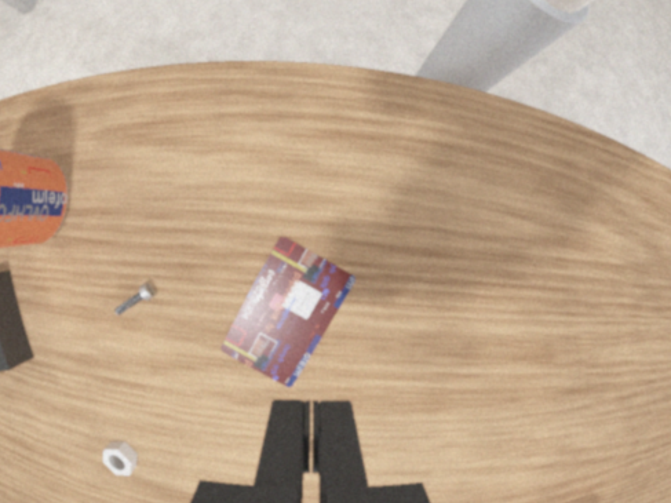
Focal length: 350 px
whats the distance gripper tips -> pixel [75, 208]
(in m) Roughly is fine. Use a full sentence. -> The Euclidean distance from the gripper fingertips to pixel [75, 208] is 0.22 m.
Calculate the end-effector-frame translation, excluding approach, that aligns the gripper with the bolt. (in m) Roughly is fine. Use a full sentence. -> The end effector points straight at the bolt after shifting 0.12 m to the left and 0.02 m up.
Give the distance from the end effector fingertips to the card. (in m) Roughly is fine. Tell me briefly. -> Distance from the fingertips to the card: 0.11 m.
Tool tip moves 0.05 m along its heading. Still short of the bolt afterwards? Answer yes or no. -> Yes.
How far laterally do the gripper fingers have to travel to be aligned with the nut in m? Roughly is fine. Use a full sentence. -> The left/right displacement of the nut relative to the tool tip is 0.15 m to the left.
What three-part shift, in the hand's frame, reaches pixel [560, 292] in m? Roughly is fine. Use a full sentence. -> To bring the fingertips to pixel [560, 292], the gripper must move 0.19 m to the right, 0.02 m up and 0.11 m forward.
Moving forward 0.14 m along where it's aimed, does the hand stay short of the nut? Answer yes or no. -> No.
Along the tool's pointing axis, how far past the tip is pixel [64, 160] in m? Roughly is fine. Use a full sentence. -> The gripper's remaining advance to be level with pixel [64, 160] is 0.11 m.
